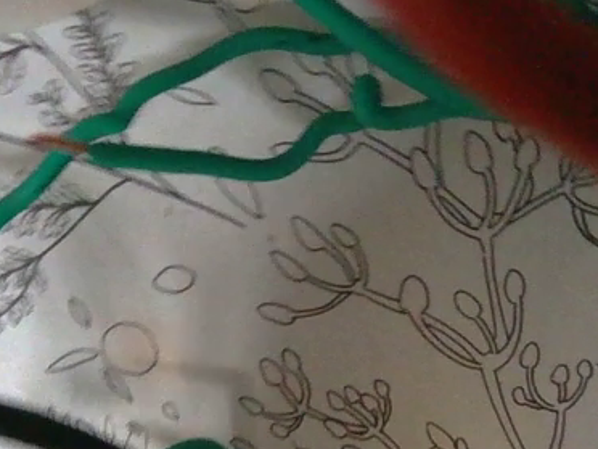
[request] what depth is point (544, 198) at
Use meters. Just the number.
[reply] 0.084
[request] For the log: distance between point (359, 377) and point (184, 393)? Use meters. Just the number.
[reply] 0.027
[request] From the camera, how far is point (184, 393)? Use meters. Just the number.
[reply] 0.096
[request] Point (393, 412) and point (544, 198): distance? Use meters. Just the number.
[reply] 0.037
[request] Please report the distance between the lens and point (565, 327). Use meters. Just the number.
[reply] 0.087
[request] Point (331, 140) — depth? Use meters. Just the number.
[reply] 0.086
